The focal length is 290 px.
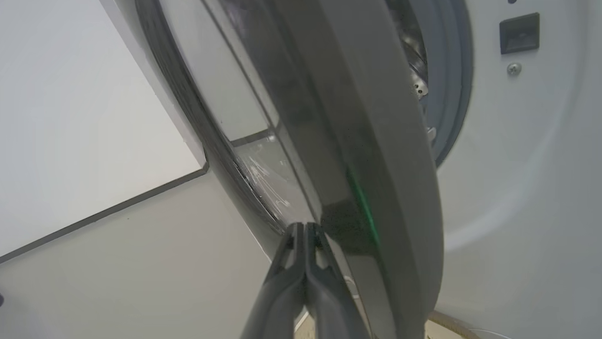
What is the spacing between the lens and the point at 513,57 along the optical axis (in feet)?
0.704

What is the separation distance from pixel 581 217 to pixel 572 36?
0.437 ft

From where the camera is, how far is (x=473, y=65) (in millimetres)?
234

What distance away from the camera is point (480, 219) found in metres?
0.287

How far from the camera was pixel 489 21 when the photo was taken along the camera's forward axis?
8.40 inches

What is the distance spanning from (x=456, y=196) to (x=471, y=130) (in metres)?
0.074

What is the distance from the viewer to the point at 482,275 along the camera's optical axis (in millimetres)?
311

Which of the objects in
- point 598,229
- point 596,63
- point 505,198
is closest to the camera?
point 596,63

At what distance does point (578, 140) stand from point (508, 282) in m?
0.169

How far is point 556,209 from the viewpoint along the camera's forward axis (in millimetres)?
229

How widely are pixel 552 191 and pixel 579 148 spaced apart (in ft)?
0.134

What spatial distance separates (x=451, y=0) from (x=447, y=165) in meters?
0.141

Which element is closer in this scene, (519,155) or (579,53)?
(579,53)

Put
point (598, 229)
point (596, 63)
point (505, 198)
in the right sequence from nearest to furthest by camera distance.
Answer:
point (596, 63)
point (598, 229)
point (505, 198)

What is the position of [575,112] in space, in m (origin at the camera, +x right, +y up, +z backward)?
(0.186, 0.039, -0.200)

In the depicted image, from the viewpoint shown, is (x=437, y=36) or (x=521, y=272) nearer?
(x=437, y=36)

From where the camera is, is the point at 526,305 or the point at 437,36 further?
the point at 526,305

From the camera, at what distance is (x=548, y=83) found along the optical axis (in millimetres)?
207

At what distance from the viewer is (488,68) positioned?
22.9 cm

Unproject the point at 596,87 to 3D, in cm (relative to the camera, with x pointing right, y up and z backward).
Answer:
(18.4, 5.1, -18.3)

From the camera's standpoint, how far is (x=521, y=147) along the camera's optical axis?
23.8 centimetres

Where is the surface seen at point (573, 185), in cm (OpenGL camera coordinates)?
(20.3, -1.1, -21.4)

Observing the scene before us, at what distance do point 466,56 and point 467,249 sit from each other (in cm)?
19.6
